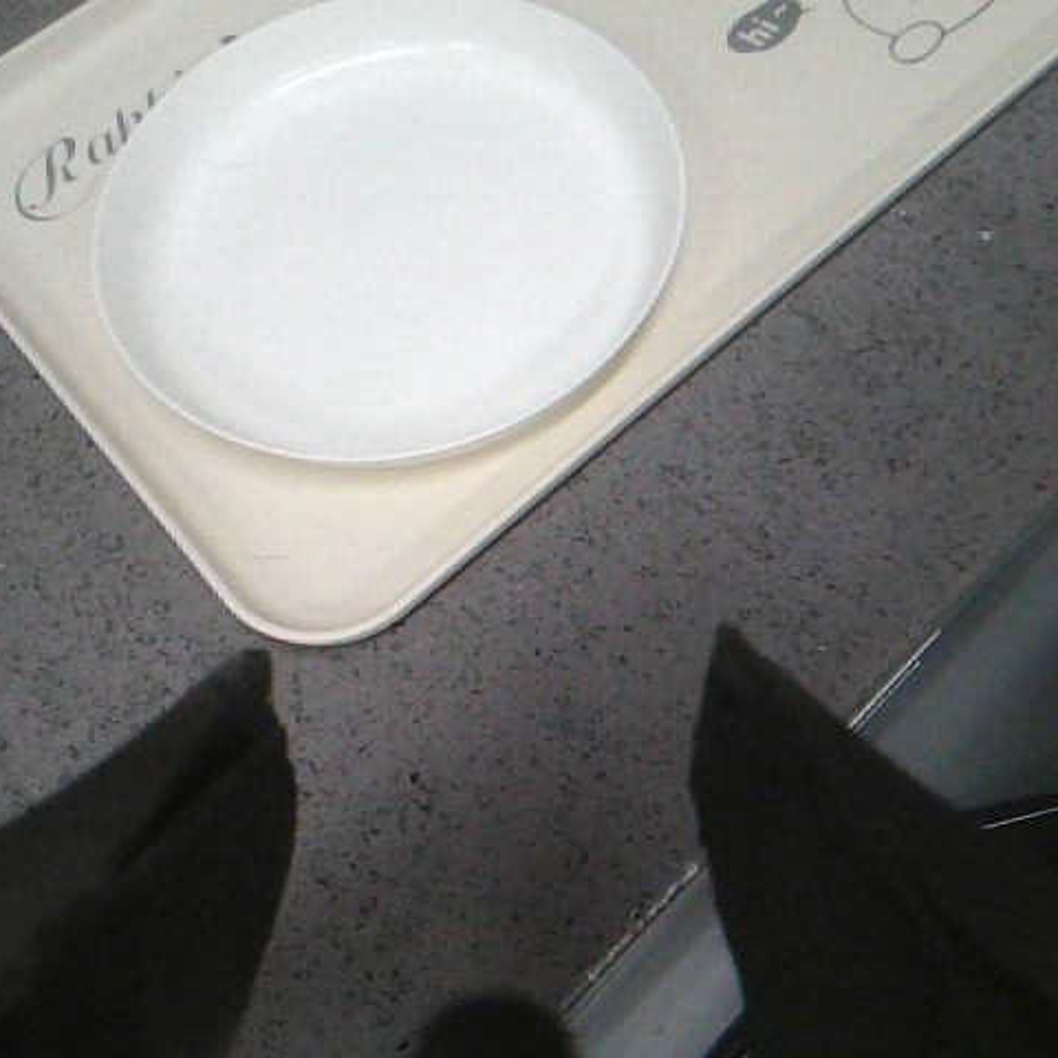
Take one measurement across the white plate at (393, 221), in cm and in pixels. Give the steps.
Actual size ≈ 18.1 cm
Edge pixels: (95, 233), (682, 233)
Apparent size = 682 − 95 = 587 px
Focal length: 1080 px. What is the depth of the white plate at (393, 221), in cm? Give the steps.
Depth = focal length × actual size ÷ apparent size = 1080 × 18.1 ÷ 587 = 33.3 cm
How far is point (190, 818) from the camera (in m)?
0.086
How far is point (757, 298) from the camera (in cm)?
32.0
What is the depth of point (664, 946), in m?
0.249
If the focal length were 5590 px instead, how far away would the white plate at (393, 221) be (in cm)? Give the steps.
Depth = focal length × actual size ÷ apparent size = 5590 × 18.1 ÷ 587 = 172.4 cm
